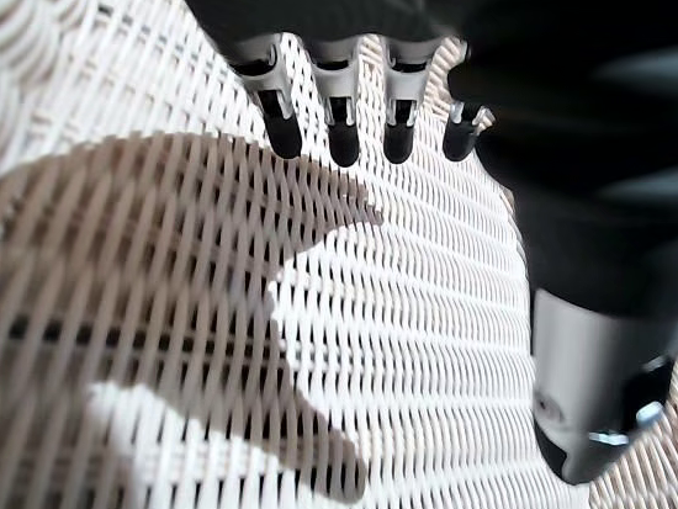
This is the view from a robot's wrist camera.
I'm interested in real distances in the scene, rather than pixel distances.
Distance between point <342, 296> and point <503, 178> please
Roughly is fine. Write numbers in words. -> one hundred seven millimetres
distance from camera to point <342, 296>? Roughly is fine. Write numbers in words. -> one hundred fifty-nine millimetres
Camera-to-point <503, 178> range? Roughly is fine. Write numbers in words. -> fifty-nine millimetres
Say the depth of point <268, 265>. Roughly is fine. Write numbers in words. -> one hundred forty-two millimetres
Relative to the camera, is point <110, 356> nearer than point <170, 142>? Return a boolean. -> true
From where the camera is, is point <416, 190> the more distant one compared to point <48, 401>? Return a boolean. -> true
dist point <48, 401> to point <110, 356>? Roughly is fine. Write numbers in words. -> fifteen millimetres
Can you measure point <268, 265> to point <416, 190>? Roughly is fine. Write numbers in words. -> one hundred nineteen millimetres
